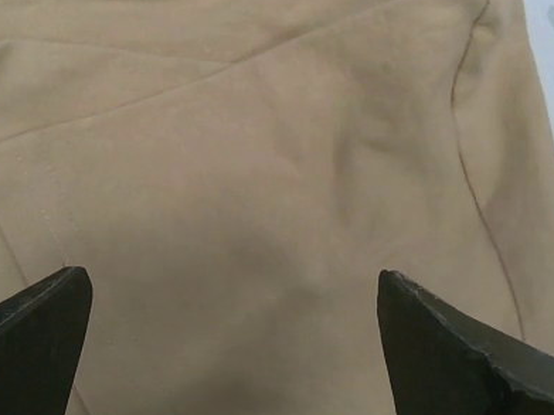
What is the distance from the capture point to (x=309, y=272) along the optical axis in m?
0.204

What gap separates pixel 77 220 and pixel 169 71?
2.50 inches

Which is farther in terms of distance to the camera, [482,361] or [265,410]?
[265,410]

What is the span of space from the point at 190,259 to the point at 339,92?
87 mm

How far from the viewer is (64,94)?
19.0 cm

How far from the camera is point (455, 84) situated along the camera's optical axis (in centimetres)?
23.3

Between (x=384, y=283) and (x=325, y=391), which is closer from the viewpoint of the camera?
(x=384, y=283)

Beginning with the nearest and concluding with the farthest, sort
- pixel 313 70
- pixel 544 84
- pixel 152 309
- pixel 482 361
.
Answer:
1. pixel 482 361
2. pixel 152 309
3. pixel 313 70
4. pixel 544 84

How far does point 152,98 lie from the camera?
0.198 metres

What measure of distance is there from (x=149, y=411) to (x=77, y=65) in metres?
0.122

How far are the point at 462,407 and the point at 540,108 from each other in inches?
7.60

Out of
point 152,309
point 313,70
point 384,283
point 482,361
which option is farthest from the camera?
point 313,70

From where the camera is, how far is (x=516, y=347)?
3.71 inches

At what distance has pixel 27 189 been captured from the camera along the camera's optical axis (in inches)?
7.19

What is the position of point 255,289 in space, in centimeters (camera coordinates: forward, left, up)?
(19.8, 0.8, -2.9)

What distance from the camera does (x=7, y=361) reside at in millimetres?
98

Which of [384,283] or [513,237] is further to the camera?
[513,237]

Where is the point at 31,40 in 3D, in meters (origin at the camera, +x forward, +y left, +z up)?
(0.189, 0.086, 0.059)

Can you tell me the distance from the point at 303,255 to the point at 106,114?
0.286 ft

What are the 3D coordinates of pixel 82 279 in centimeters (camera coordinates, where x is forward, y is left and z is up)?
(14.1, 5.0, -1.9)

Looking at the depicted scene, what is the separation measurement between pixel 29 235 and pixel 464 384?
14.6cm

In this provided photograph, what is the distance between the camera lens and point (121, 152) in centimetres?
19.3

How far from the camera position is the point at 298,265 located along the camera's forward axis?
203mm
